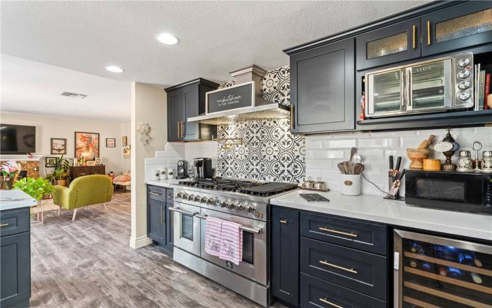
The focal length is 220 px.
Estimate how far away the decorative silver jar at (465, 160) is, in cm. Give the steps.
Edges: (464, 149), (464, 171)
Actual span ≈ 15.1 cm
Span in pixels = 171 - 149 = 22 px
Depth = focal length × actual span / span in pixels = 220 × 15.1 / 22 = 151.0 cm
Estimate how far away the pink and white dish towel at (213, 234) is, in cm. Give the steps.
Edges: (214, 217), (211, 255)
Actual span ≈ 37.5 cm
Span in pixels = √((214 - 211)² + (255 - 217)²) = 38 px
Depth = focal length × actual span / span in pixels = 220 × 37.5 / 38 = 217.1 cm
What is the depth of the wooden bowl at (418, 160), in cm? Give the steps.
Edges: (406, 153), (430, 153)
Actual span ≈ 18.3 cm
Span in pixels = 430 - 406 = 24 px
Depth = focal length × actual span / span in pixels = 220 × 18.3 / 24 = 167.8 cm
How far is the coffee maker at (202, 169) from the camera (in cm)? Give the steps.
Edges: (203, 157), (203, 179)
Actual span ≈ 30.4 cm
Span in pixels = 179 - 157 = 22 px
Depth = focal length × actual span / span in pixels = 220 × 30.4 / 22 = 304.0 cm
